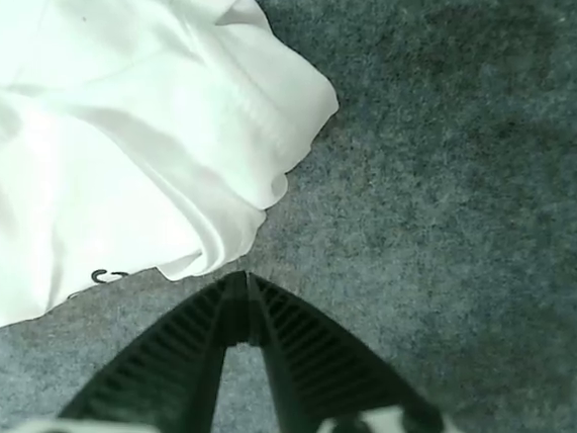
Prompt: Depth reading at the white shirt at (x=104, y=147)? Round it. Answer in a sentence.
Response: The scene depth at the white shirt at (x=104, y=147) is 15 cm.

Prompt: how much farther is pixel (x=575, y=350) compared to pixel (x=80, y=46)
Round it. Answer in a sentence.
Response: Pixel (x=575, y=350) is farther from the camera than pixel (x=80, y=46) by 8 cm.

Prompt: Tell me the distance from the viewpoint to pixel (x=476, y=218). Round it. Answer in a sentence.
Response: Pixel (x=476, y=218) lies at roughly 20 cm from the camera.

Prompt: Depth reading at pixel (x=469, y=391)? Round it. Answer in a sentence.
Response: Looking through the camera, pixel (x=469, y=391) is about 23 cm away.

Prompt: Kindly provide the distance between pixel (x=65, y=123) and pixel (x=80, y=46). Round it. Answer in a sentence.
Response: The segment joining pixel (x=65, y=123) and pixel (x=80, y=46) has a length of 3 cm.

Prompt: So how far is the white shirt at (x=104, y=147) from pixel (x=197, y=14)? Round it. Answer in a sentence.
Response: From the white shirt at (x=104, y=147) to pixel (x=197, y=14) it is 6 cm.

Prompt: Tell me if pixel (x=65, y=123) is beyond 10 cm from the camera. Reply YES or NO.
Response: YES

